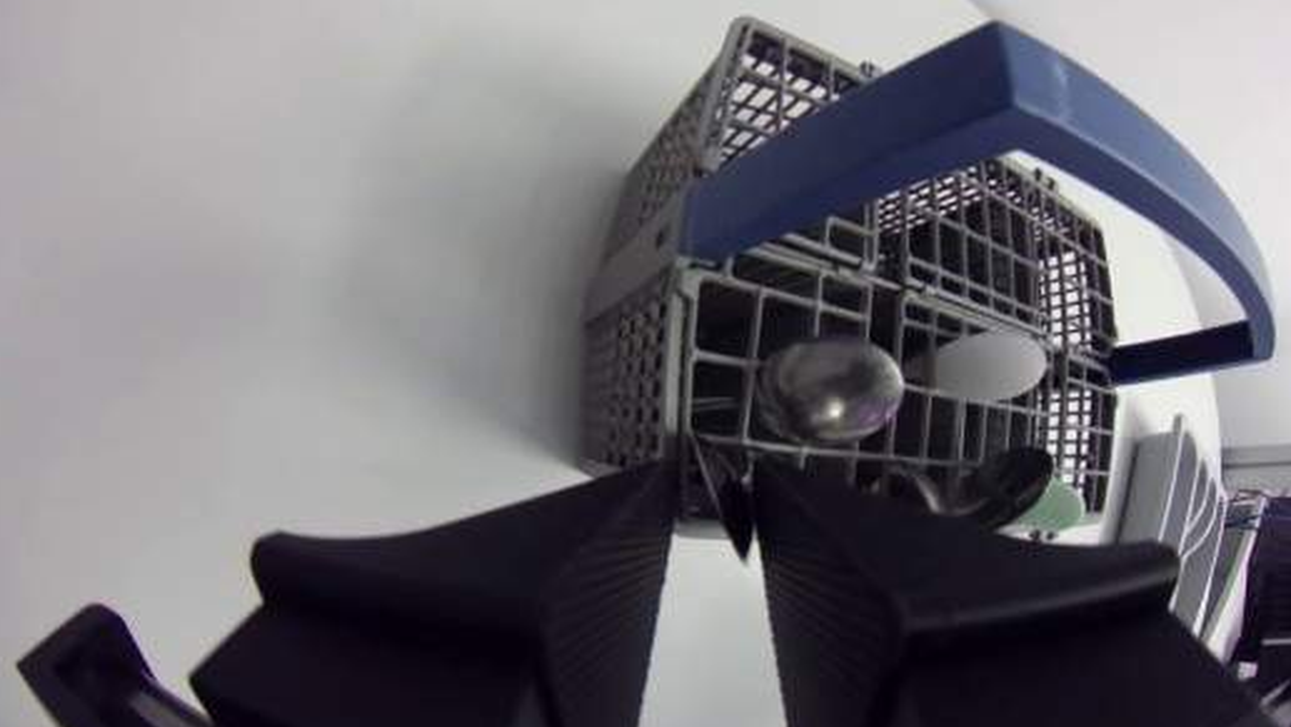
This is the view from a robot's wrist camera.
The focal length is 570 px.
Question: What would you say the width of the steel spoon at (832, 388) is?
Answer: 3.3cm

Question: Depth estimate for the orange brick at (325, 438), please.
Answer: orange brick not visible

